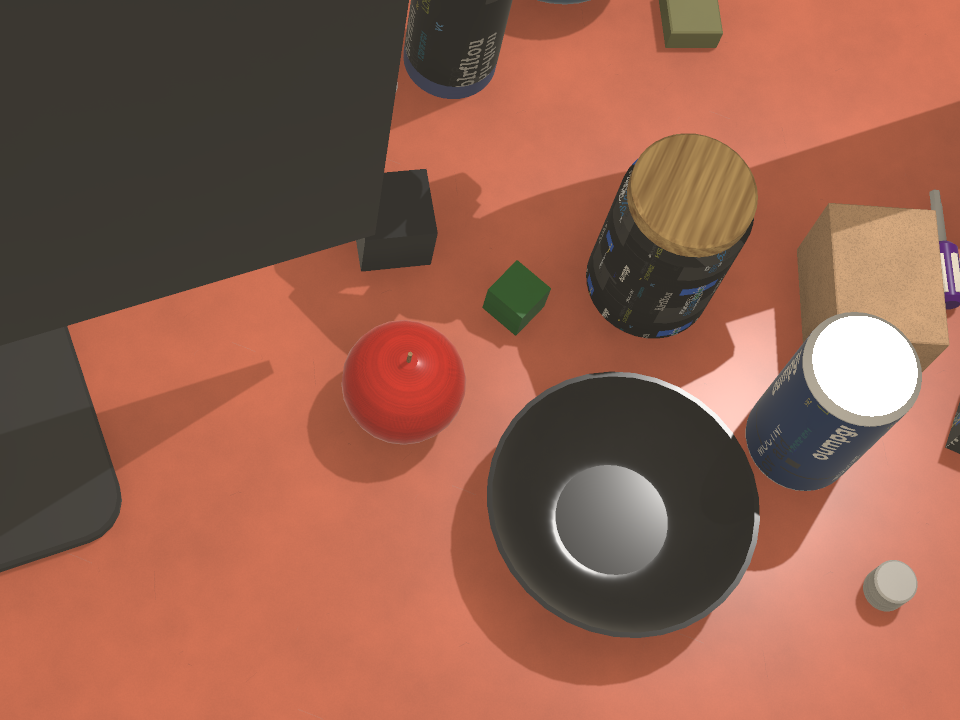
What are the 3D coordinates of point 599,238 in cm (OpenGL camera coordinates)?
(7.1, 7.2, -98.3)

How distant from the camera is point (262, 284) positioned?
997 millimetres

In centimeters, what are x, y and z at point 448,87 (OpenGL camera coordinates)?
(-2.0, 17.2, -104.8)

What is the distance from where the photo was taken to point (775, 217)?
1.058 m

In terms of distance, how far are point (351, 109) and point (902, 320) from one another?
1.245 feet

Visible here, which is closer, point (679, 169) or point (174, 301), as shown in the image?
point (679, 169)

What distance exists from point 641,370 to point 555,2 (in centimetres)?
24.8

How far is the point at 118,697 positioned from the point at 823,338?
42.5 centimetres

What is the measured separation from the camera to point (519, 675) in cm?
92.7

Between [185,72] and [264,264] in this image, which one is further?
[264,264]

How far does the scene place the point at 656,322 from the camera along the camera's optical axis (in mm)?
986

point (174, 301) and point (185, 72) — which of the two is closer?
point (185, 72)

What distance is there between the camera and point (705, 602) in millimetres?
921

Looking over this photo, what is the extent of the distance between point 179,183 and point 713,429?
35.8 centimetres

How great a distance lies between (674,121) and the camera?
3.528 ft

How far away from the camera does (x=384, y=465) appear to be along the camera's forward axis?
0.963 meters

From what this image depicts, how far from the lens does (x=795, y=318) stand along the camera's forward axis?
1032 mm
